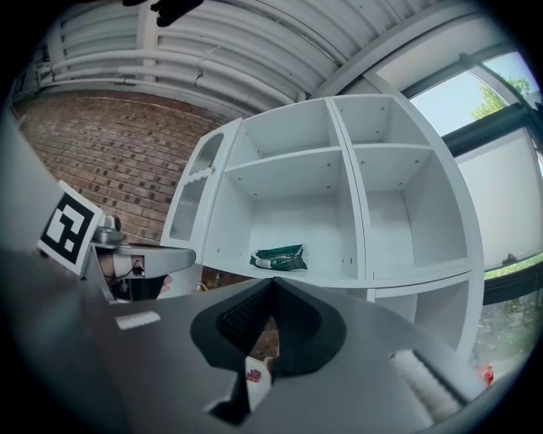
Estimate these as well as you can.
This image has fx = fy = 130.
<question>Where along the depth axis is the spot at pixel (265, 119), counting from the camera?
A. 30.3 cm B. 50.7 cm</question>
<answer>B</answer>
<question>How far away does the spot at pixel (260, 165) sit from the point where this was shot?
A. 25.5 cm B. 57.1 cm C. 85.5 cm D. 38.2 cm</question>
<answer>D</answer>
<question>How much more distant than the spot at pixel (379, 175) is the spot at pixel (239, 280)?
A. 73.8 cm B. 43.0 cm</question>
<answer>B</answer>
<question>Does the gap between the lens and the spot at pixel (278, 267) exceed 22 cm?
A. No B. Yes</question>
<answer>B</answer>
